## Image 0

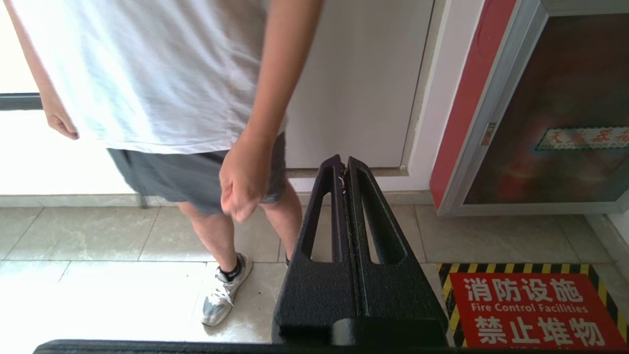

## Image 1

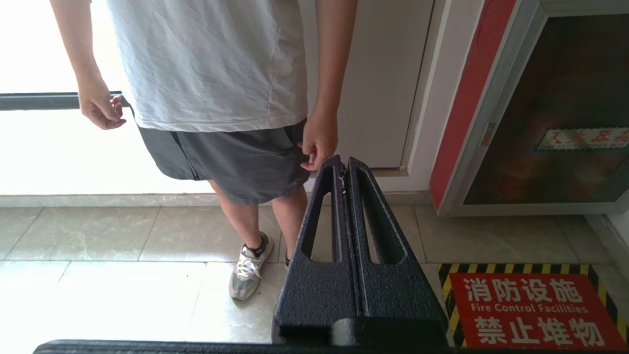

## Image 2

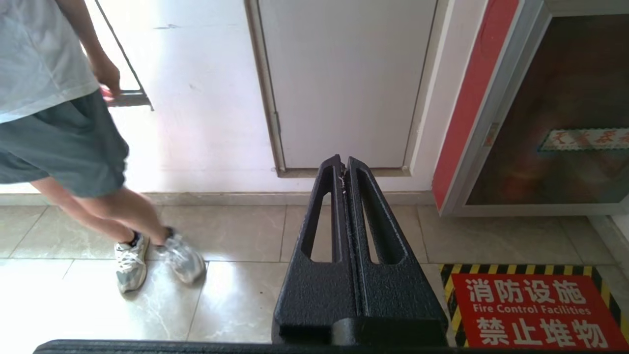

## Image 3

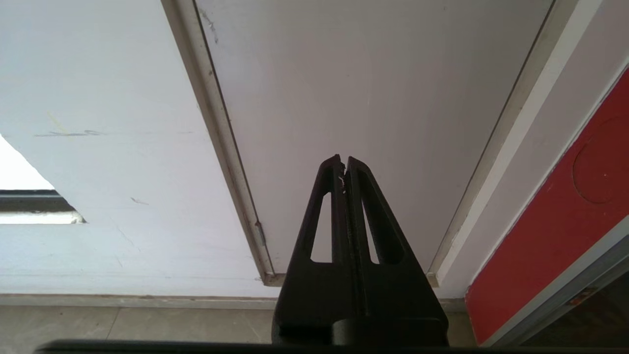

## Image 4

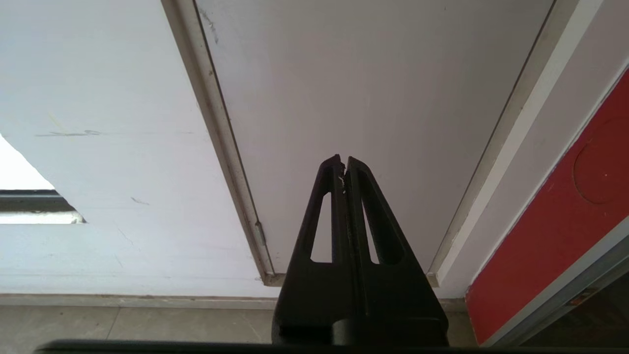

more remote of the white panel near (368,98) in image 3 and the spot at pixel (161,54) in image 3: white panel near (368,98) in image 3
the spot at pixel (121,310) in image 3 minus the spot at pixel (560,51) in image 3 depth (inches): 27.9
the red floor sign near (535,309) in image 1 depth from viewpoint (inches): 44.5
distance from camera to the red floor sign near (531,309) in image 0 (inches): 44.5
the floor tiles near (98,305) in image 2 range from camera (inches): 48.3
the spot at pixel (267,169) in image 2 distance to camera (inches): 53.1
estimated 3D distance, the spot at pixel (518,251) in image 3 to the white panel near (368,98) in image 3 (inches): 20.2
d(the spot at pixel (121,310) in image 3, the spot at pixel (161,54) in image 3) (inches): 42.9
